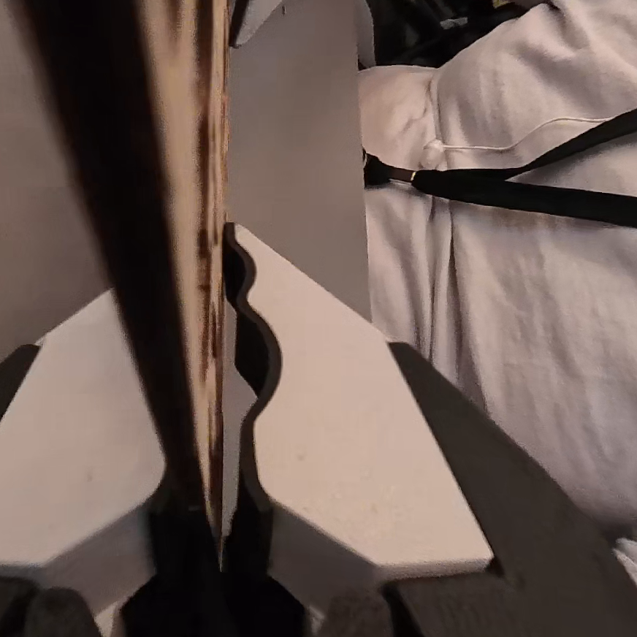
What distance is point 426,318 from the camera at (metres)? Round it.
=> Close to 0.37 m.
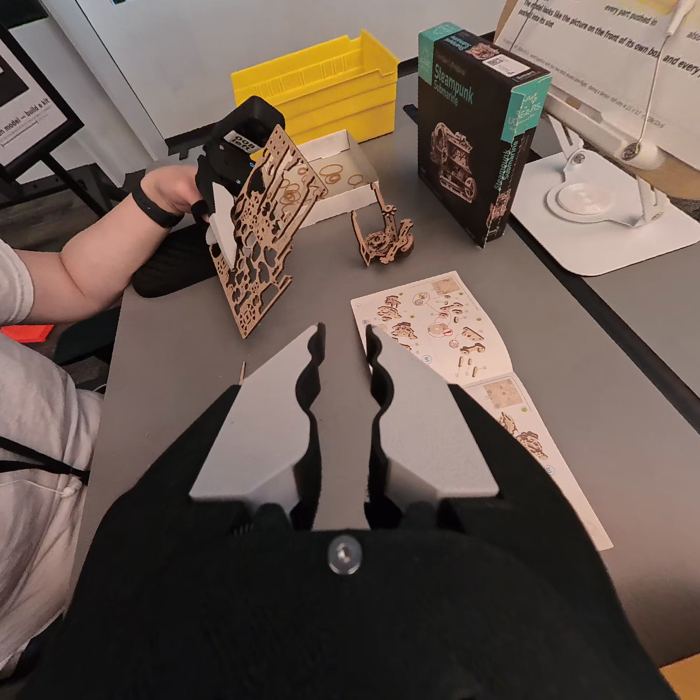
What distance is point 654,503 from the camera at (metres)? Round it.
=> Close to 0.23 m.
